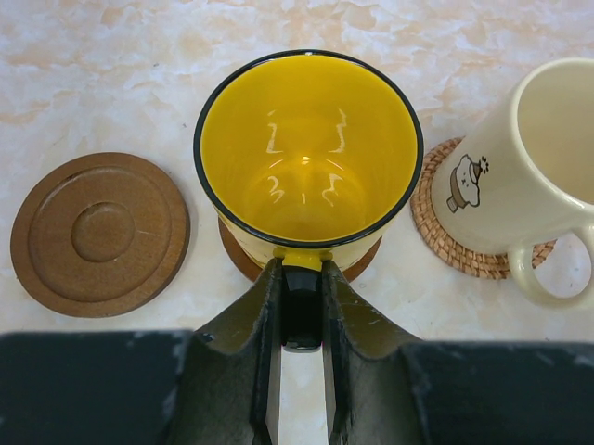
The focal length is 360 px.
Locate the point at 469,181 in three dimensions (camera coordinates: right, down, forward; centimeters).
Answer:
(9.3, -2.3, 20.0)

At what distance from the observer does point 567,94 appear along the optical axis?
0.601 ft

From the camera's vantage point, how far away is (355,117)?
0.547 ft

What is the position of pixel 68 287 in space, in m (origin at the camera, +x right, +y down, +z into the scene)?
(-0.144, 0.040, 0.221)

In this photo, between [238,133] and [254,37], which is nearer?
[238,133]

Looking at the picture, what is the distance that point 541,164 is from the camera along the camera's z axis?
22.8 cm

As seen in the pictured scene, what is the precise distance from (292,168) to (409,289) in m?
0.114

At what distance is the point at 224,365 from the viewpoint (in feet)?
0.148

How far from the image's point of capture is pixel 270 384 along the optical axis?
0.248 feet

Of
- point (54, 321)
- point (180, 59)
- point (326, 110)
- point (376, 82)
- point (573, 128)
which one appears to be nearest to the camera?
point (376, 82)

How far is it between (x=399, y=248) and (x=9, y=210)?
0.866 ft

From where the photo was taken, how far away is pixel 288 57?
148mm

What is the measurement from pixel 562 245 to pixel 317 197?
0.183 meters

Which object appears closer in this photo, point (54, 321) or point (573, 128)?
point (573, 128)

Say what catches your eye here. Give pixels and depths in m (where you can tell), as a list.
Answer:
- empty coaster (100, 233): 0.234 m
- dark wooden coaster (239, 252)
- bench (139, 74): 0.274 m

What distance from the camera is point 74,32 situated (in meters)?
0.281

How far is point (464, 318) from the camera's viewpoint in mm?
236

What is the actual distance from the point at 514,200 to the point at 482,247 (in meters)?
0.065
